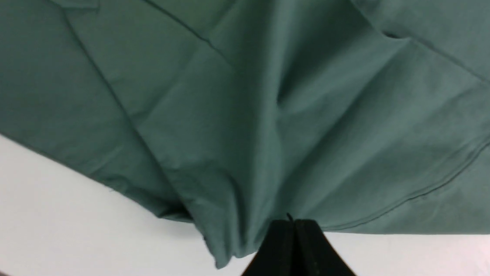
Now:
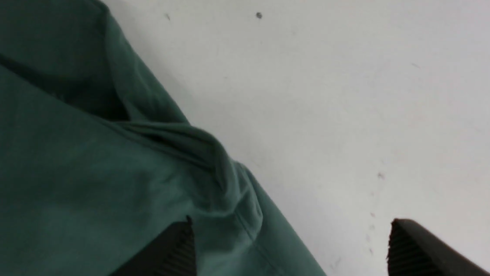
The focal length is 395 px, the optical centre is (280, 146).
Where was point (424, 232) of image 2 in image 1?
on the gripper
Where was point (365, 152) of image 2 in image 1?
out of view
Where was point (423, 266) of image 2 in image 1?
on the gripper
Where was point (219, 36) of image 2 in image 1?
out of view
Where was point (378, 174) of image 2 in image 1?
out of view
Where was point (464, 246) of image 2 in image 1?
out of view
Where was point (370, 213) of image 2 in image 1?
out of view
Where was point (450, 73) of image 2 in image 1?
out of view
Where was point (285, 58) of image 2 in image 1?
out of view
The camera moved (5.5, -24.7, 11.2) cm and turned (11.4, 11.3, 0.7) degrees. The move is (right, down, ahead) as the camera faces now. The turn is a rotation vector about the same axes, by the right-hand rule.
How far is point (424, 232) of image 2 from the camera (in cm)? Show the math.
Same point in image 1: it moves with the camera, so can't triangulate
Depth by eye ≈ 10.5 cm
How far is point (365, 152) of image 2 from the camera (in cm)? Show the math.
Same point in image 1: out of view, so can't triangulate
Depth by eye ≈ 22.3 cm
